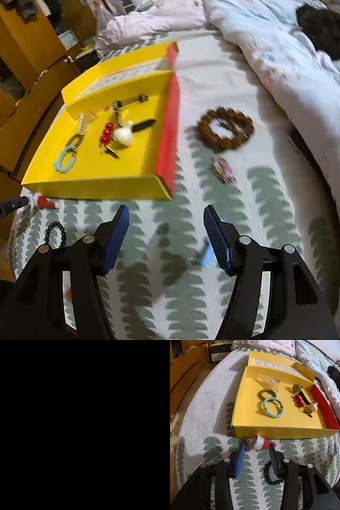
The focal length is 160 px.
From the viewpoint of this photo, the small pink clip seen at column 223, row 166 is 20 centimeters away.
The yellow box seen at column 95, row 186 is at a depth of 19 centimeters.
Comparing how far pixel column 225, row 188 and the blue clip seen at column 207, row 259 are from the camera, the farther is pixel column 225, row 188.
